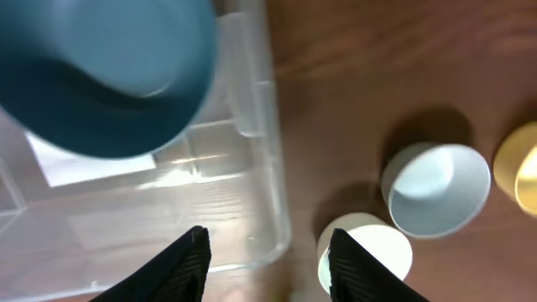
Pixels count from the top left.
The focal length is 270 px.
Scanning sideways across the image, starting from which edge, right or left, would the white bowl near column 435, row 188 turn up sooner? Right.
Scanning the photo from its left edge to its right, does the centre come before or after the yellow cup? Before.
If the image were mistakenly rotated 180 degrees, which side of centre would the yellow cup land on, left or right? Left.
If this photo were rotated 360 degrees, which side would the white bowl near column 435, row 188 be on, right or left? Right.
